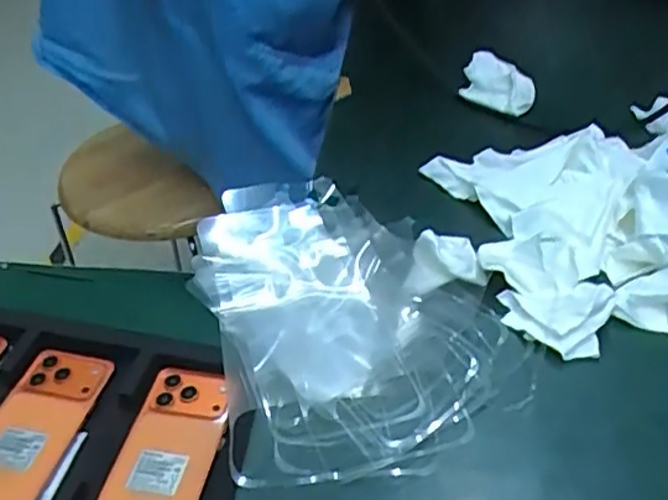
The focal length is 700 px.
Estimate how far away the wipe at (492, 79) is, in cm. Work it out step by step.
Opposite edges: (463, 70), (535, 98)
True size ≈ 5.9 cm
Size in the image = √((535 - 463)² + (98 - 70)²) = 77 px
Depth = focal length · true size / size in the image = 700 · 5.9 / 77 = 53.6 cm
